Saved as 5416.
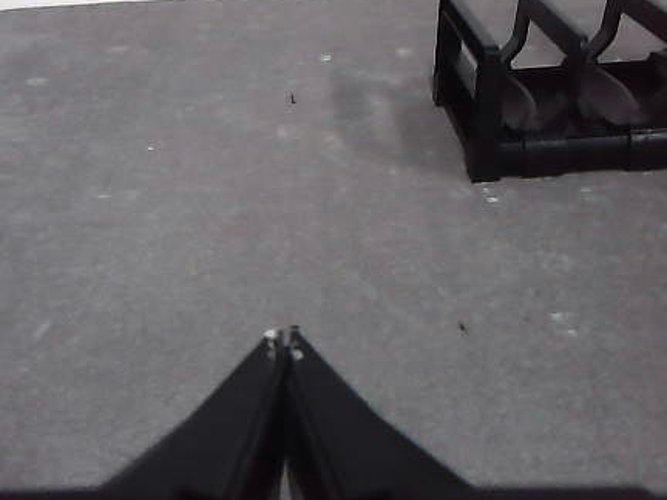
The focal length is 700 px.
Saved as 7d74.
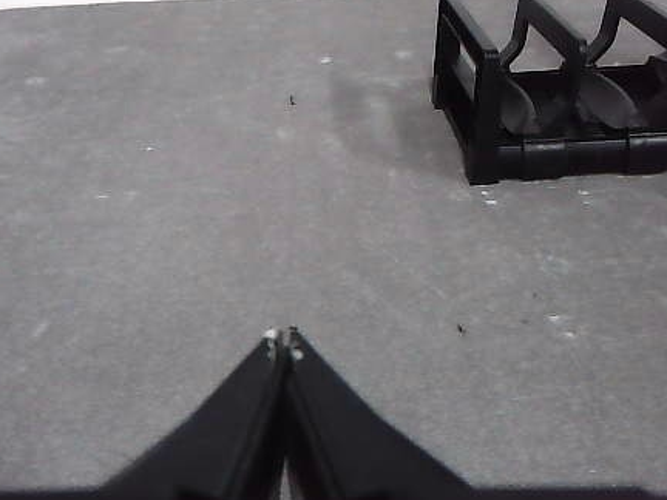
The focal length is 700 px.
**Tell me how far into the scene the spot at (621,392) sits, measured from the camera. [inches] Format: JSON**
{"value_in": 11.1}

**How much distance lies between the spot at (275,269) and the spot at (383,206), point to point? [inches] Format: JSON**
{"value_in": 3.1}

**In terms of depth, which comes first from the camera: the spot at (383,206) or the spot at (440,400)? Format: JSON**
{"value": "spot at (440,400)"}

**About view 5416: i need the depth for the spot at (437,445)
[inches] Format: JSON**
{"value_in": 10.3}

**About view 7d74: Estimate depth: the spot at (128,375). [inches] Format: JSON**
{"value_in": 11.4}

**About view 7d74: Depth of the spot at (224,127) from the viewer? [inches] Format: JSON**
{"value_in": 18.9}

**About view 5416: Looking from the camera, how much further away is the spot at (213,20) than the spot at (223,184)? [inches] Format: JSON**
{"value_in": 10.2}

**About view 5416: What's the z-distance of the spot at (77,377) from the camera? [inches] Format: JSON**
{"value_in": 11.4}

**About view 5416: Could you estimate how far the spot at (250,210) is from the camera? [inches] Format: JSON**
{"value_in": 15.3}

